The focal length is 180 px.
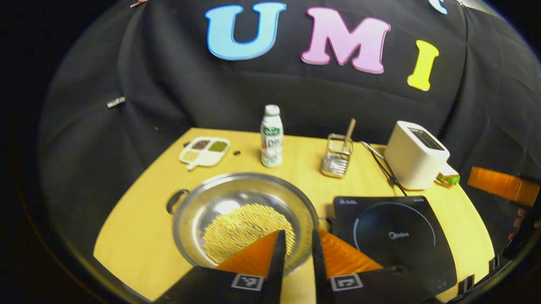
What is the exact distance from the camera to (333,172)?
48.2 cm

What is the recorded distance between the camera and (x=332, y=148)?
1.674 feet

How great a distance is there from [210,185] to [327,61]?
0.646 m

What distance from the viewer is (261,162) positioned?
22.21 inches

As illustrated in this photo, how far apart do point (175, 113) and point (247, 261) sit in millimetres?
855

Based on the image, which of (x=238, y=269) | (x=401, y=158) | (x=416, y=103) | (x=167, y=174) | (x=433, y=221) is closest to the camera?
(x=238, y=269)

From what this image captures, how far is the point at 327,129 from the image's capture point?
30.15 inches

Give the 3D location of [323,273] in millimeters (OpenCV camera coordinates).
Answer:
(27, 79, 74)

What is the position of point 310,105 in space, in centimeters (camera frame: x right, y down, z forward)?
(16.9, -22.9, 71.5)

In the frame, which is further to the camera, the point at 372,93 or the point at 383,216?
the point at 372,93

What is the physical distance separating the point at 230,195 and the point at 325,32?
718 millimetres

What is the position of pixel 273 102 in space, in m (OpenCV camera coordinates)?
(0.008, -0.243, 0.727)

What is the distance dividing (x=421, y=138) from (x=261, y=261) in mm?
568

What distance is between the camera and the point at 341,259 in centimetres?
8.7

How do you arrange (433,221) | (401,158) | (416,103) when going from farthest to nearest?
(416,103), (401,158), (433,221)

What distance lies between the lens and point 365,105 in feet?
2.199

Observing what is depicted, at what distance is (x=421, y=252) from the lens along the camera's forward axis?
0.183 metres

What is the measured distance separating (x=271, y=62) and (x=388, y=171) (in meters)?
0.641

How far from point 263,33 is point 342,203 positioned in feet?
2.314

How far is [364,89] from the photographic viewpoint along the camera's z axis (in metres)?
0.627

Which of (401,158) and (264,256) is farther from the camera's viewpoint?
(401,158)

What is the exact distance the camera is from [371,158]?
571 mm

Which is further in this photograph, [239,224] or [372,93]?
[372,93]
